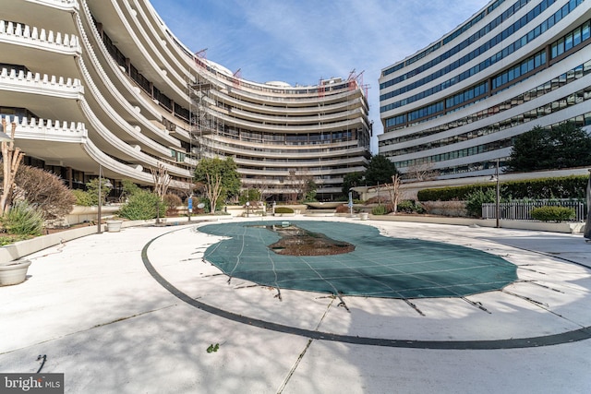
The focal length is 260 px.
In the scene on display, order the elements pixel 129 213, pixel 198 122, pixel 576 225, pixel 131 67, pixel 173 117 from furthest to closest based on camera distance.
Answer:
pixel 198 122 > pixel 173 117 > pixel 131 67 > pixel 129 213 > pixel 576 225

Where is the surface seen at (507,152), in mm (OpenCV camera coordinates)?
(31323, -6551, 38375)

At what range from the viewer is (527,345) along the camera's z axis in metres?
3.09

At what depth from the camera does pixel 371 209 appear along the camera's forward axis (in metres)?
33.5

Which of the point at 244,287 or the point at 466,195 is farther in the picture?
the point at 466,195

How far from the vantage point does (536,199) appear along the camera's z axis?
17047mm

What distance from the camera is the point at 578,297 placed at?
15.5 feet

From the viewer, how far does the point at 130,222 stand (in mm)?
21766

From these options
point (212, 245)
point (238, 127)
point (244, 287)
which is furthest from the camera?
point (238, 127)

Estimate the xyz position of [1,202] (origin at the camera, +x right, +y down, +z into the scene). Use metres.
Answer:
(-11.26, 0.21, 9.94)

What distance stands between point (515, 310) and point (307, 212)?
1559 inches

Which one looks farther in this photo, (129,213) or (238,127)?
(238,127)

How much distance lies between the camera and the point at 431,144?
53.8m

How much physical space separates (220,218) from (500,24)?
52.6 meters

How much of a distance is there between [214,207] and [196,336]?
34238 millimetres

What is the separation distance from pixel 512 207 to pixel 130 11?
141 ft

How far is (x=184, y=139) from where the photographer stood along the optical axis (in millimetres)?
51406

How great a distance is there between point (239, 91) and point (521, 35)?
5936 cm

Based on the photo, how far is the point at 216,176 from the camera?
36.9m

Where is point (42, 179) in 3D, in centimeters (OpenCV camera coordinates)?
(-1272, -88, 1303)

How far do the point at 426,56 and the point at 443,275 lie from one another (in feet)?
212

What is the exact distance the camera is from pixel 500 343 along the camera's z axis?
313 cm

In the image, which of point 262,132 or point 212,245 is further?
point 262,132
